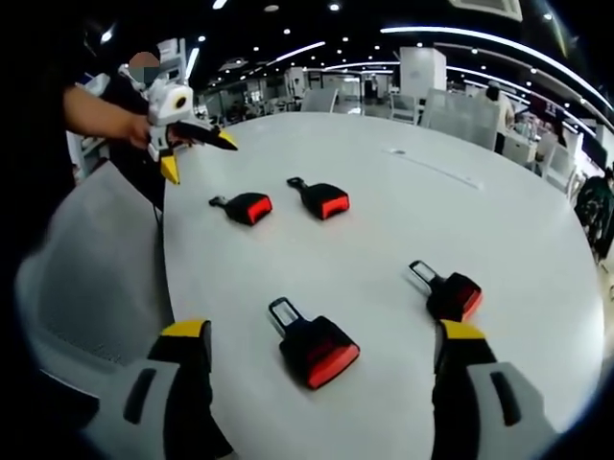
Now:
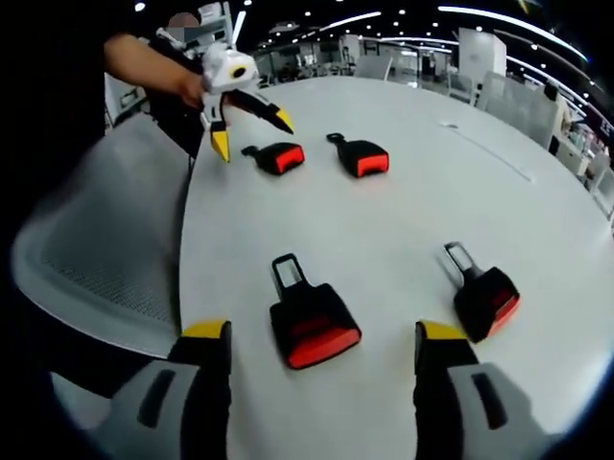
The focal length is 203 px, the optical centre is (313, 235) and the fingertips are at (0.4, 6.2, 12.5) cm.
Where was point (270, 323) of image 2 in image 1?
[281, 357]
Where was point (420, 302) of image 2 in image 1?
[398, 314]
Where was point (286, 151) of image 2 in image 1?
[255, 203]
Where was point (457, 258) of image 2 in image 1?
[421, 273]
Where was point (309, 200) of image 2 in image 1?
[285, 246]
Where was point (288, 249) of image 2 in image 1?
[278, 294]
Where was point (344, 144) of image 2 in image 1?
[306, 189]
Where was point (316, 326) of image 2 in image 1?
[323, 350]
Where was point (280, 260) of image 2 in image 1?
[275, 303]
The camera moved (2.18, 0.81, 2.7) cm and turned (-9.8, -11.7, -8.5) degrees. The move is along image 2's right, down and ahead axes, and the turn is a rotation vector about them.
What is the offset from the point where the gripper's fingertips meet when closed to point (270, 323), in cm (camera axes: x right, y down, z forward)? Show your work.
Match in image 1: (281, 357)
Lens distortion: too large to triangulate
Estimated depth: about 13.7 cm
Right of the camera: about -3.2 cm
Down from the camera: about 6.5 cm
Offset = (right, down, depth) - fingertips = (-3.2, 6.5, 13.7) - (0.4, 6.2, 12.5) = (-3.6, 0.3, 1.2) cm
Is that point where the fingertips would close? maybe
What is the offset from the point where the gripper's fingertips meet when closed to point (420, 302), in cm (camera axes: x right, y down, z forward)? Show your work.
Match in image 1: (398, 314)
Lens distortion: too large to triangulate
Estimated depth: about 13.1 cm
Right of the camera: about 8.0 cm
Down from the camera: about 5.0 cm
Offset = (right, down, depth) - fingertips = (8.0, 5.0, 13.1) - (0.4, 6.2, 12.5) = (7.6, -1.2, 0.6) cm
Is that point where the fingertips would close? no
